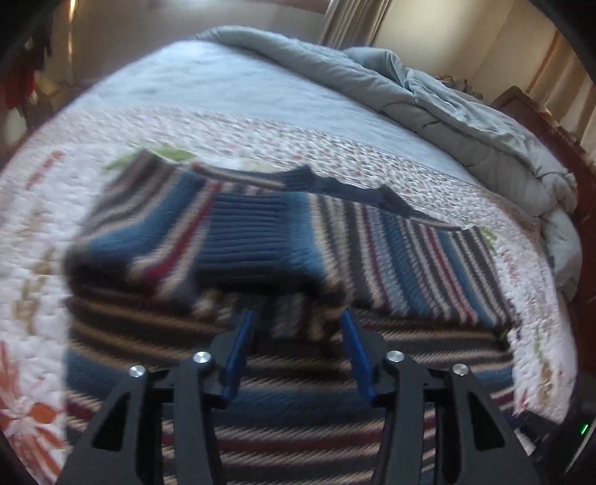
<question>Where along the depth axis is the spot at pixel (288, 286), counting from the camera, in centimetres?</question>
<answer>16.4</answer>
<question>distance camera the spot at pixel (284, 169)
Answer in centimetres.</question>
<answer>28.1</answer>
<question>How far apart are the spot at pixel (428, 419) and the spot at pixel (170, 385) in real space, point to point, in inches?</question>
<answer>7.2</answer>
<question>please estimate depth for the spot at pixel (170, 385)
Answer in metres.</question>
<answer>0.063</answer>
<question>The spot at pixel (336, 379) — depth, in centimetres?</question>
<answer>13.9</answer>
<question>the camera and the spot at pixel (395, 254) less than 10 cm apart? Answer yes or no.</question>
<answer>No</answer>
